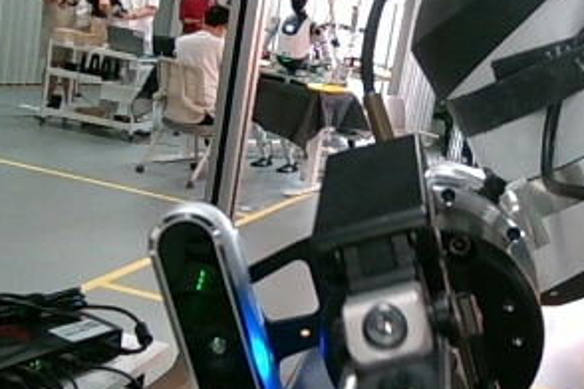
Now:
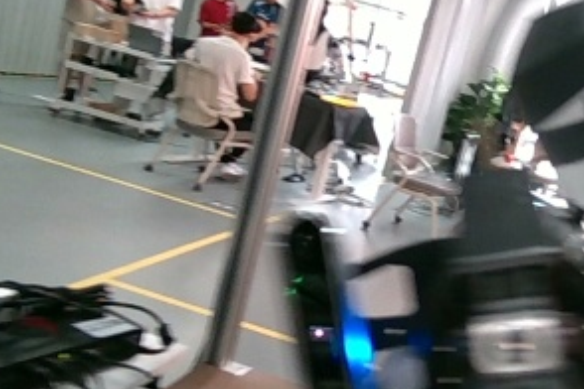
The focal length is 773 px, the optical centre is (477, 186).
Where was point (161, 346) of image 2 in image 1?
[140, 345]
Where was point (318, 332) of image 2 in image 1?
moved
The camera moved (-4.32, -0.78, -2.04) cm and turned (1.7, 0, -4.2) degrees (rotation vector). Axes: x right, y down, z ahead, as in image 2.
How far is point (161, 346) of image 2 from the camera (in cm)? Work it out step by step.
Same point in image 1: (140, 345)
Lens distortion: small
Without the rotation = (140, 345) rotated by (-1.7, 0, 4.2) degrees = (126, 344)
Disparity in x = 126 − 161 = -35 px
Pixels from centre = 126 − 477 = -351 px
Depth = (focal length × move right − pixels from centre × move ahead) / disparity = (773 × (-4.32) − (-351) × (-2.04)) / (-35) = (-3339.36 − 716.04) / (-35) = -4055.4 / (-35) = 115.9 cm
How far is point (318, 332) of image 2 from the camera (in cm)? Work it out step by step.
Same point in image 1: it moved, so can't triangulate
Depth by eye ≈ 28.9 cm
